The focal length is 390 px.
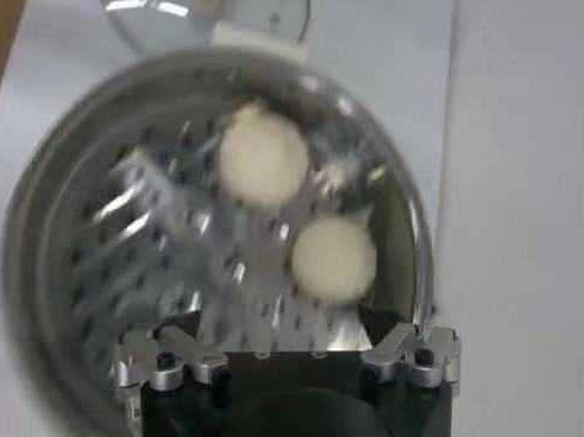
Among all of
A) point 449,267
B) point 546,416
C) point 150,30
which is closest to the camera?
point 546,416

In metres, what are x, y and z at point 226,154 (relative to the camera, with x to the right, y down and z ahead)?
(-0.053, -0.051, 0.311)

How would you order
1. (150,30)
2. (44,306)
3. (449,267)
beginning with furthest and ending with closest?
(449,267), (150,30), (44,306)

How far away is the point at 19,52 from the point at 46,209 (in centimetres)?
28.1

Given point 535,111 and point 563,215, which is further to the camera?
point 535,111

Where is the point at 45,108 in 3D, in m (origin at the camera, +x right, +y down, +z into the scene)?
(-0.282, -0.126, 0.427)

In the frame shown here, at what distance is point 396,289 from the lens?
329 mm

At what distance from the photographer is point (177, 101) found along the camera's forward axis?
317 millimetres

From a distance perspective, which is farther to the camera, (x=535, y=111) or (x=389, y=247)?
(x=535, y=111)

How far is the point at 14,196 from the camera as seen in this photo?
21.7cm

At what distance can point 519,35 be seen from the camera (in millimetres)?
570

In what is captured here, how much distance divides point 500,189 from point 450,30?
30.4cm

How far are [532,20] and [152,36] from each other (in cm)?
50.7

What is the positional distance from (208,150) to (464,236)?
16.09 inches

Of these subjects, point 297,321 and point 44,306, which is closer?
point 44,306

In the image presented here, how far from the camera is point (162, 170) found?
31.7cm

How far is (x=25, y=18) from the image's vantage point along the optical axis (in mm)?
435

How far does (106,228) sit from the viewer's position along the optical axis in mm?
294

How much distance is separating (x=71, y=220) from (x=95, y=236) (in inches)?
0.83

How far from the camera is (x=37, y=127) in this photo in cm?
42.1

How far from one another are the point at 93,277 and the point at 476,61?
627 millimetres

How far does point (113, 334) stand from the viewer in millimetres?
286

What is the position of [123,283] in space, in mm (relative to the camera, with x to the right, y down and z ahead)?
(-131, 50, 293)
